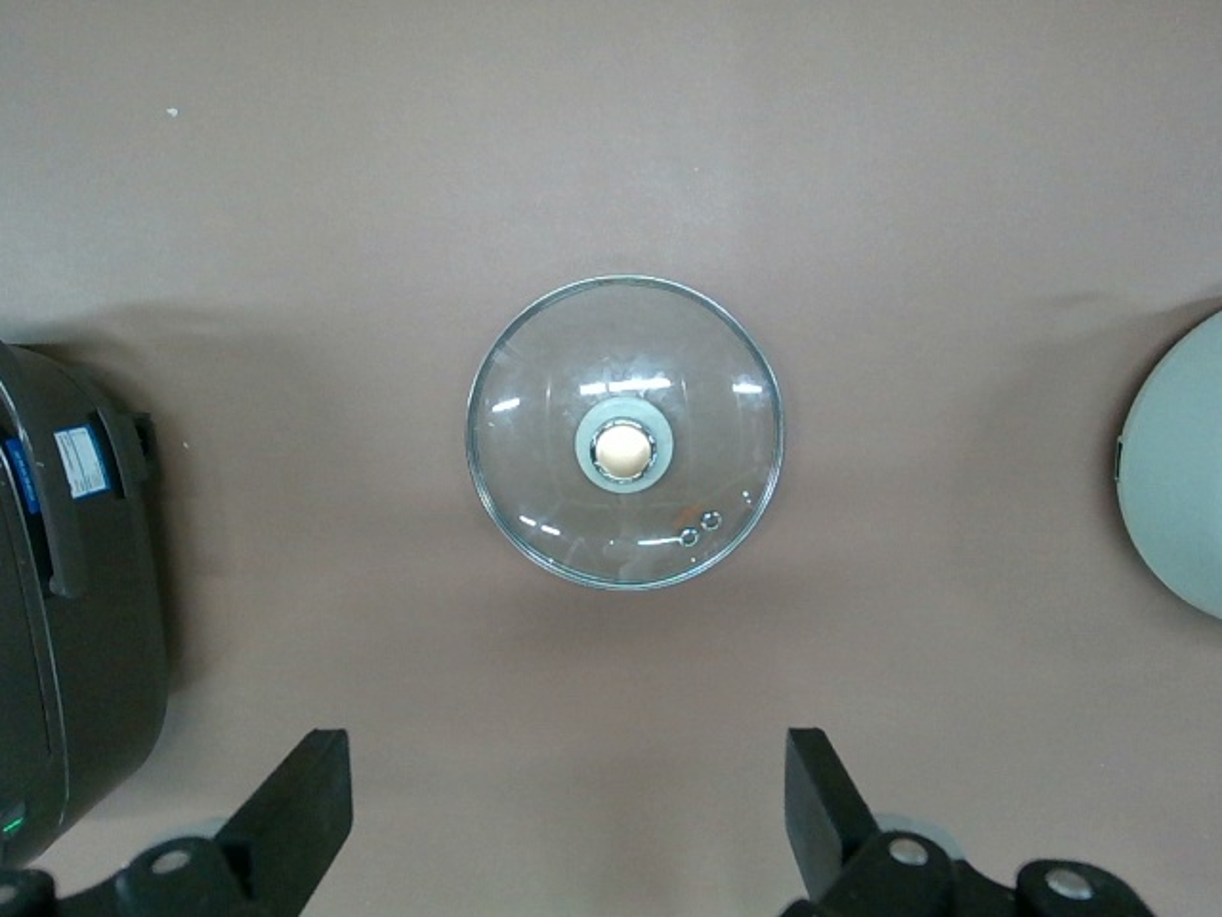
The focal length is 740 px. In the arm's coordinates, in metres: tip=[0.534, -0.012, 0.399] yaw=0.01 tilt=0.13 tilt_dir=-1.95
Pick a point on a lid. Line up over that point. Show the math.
Lid: pixel (625, 438)
Where the gripper would land: (627, 450)
Gap right in the image ≈ -0.001 m
Gap up in the image ≈ 0.008 m
Image right, in the arm's axes = (cos(yaw), sin(yaw)) = (cos(0.01), sin(0.01)) = (1.000, 0.010)
Image up, in the arm's axes = (-sin(yaw), cos(yaw)) = (-0.010, 1.000)
Move = gap right * image right + gap up * image up = -0.001 * (1.000, 0.010) + 0.008 * (-0.010, 1.000) = (-0.001, 0.008) m
Goal = tip + move = (0.534, -0.012) + (-0.001, 0.008) = (0.533, -0.004) m
Distance to move = sqrt((-0.001)^2 + 0.008^2) = 0.008 m
Lined up before the move (within 0.02 m)? 0.008 < 0.02, so yes
